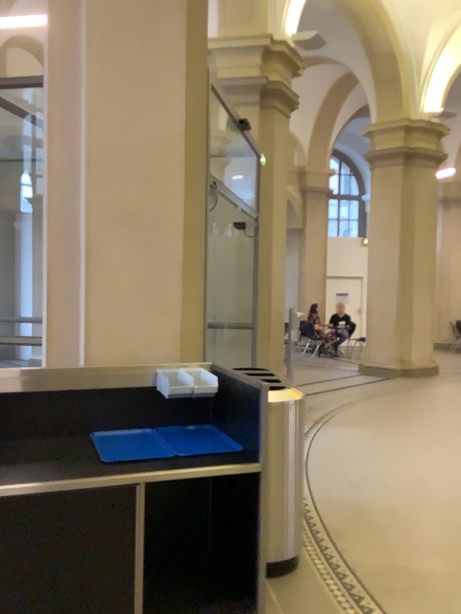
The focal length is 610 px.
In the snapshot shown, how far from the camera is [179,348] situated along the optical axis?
3.50 metres

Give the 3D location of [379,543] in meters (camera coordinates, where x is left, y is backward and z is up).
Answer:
(-0.93, -3.84, -1.47)

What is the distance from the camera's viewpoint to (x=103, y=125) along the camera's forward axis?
10.5 feet

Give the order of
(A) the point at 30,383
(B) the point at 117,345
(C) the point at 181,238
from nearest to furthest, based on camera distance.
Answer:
(A) the point at 30,383 → (B) the point at 117,345 → (C) the point at 181,238

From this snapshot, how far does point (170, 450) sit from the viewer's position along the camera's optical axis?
2.78 meters

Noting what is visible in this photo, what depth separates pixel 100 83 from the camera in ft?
10.4

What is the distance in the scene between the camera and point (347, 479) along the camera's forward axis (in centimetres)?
499

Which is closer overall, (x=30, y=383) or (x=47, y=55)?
(x=30, y=383)

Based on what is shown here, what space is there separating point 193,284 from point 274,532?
4.79 feet

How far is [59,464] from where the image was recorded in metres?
2.64

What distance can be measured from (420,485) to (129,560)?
3.08 metres

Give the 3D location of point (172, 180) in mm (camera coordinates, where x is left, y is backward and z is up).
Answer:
(319, -3407, 705)

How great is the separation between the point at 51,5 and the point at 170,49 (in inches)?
26.4

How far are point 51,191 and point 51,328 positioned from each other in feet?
2.47

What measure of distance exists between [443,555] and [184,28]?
344cm

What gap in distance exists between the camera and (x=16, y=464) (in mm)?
2669

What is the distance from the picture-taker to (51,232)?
11.1ft

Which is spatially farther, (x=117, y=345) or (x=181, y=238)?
(x=181, y=238)

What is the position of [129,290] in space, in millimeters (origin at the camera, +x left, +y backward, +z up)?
(534, -3240, 87)

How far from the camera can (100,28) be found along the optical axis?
316cm

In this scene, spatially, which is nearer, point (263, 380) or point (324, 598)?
point (324, 598)

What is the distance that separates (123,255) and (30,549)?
1.50m

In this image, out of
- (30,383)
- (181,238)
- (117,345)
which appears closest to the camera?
(30,383)
